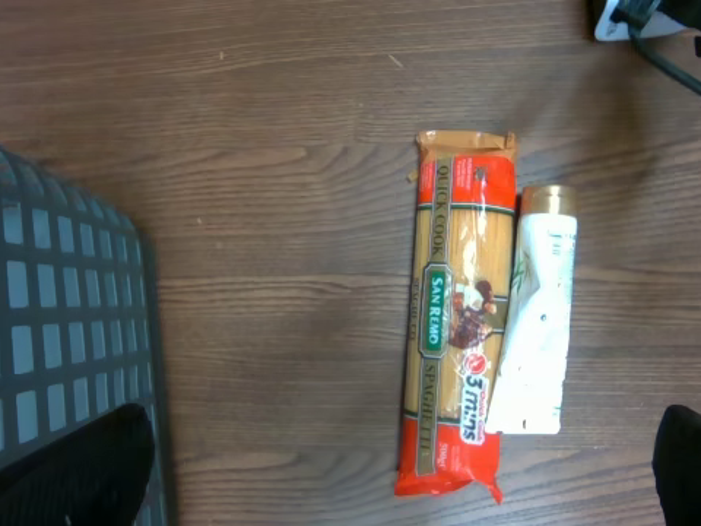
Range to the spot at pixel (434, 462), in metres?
Approx. 0.382m.
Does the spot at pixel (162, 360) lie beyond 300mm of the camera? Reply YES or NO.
YES.
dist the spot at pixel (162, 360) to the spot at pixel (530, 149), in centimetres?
Approx. 39.7cm.
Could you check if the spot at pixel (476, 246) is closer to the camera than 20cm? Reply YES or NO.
NO.
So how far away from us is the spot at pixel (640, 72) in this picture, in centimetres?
Approx. 41.9cm.
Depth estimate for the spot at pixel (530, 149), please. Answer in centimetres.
Approx. 42.9cm.
